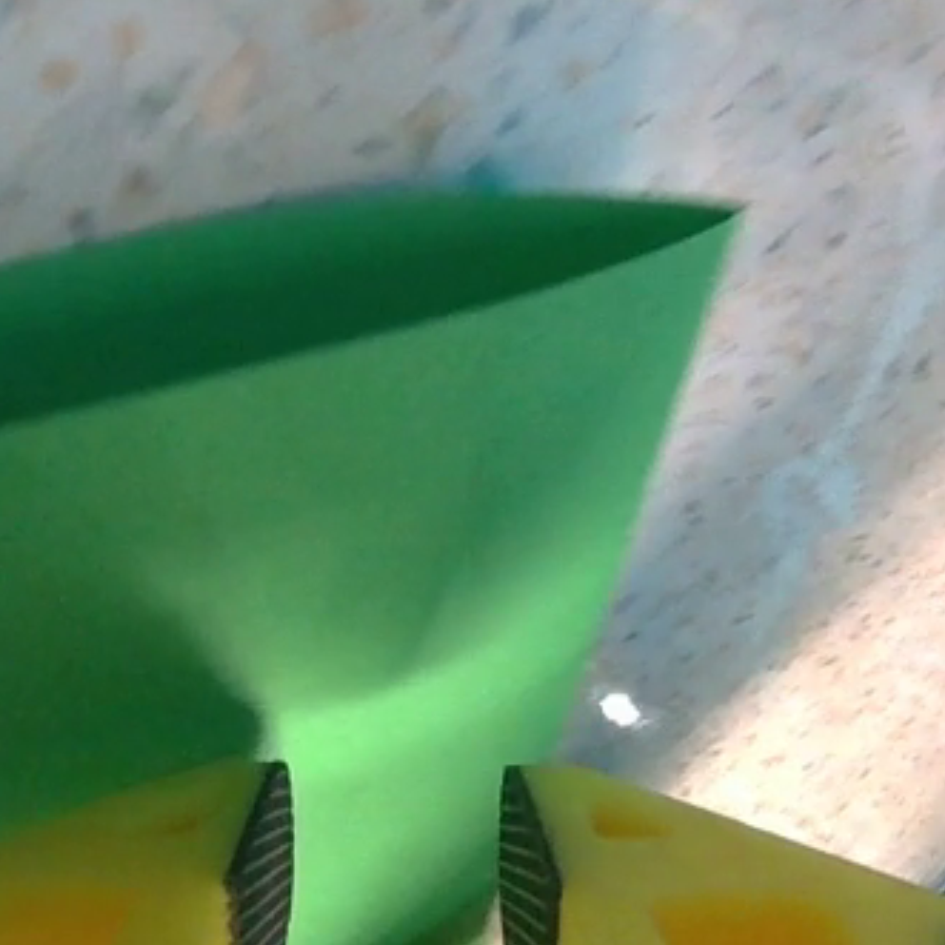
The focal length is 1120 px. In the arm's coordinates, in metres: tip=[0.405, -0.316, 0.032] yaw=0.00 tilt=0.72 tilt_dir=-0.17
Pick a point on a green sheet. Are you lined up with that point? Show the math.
Green sheet: pixel (181, 523)
Going straight down, the gripper lands at: (292, 711)
Error right in the image ≈ -0.009 m
Error up in the image ≈ 0.027 m
Image right, in the arm's axes = (cos(yaw), sin(yaw)) = (cos(0.00), sin(0.00)) = (1.000, 0.000)
Image up, in the arm's axes = (-sin(yaw), cos(yaw)) = (0.000, 1.000)
Move = error right × image right + error up × image up = -0.009 × (1.000, 0.000) + 0.027 × (0.000, 1.000) = (-0.009, 0.027) m
Goal = tip + move = (0.405, -0.316) + (-0.009, 0.027) = (0.396, -0.289) m
Distance to move = √((-0.009)² + 0.027²) = 0.028 m
Lined up (within 0.02 m)? 0.028 ≥ 0.02, so no
